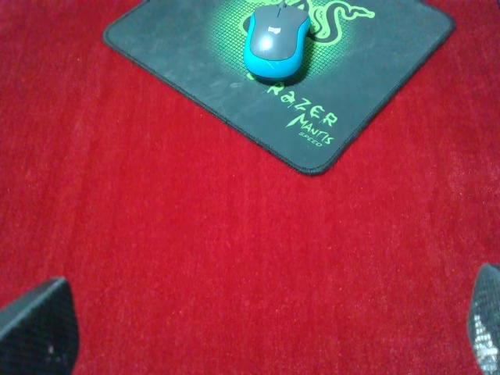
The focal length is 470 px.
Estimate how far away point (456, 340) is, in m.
0.10
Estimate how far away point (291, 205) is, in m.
0.38
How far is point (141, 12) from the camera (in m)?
0.50
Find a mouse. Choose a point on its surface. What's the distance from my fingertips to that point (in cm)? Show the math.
Where the fingertips would meet: pixel (268, 305), depth ≈ 12.4 cm
Mouse: pixel (273, 51), depth ≈ 42.5 cm
Forward = object depth − fingertip depth = 42.5 − 12.4 = 30.1 cm
Right of the fingertips ≈ 1.3 cm
Down from the fingertips ≈ -15.4 cm
Total distance = √(forward² + right² + down²) = √(30.1² + 1.3² + (-15.4)²) = 33.8 cm
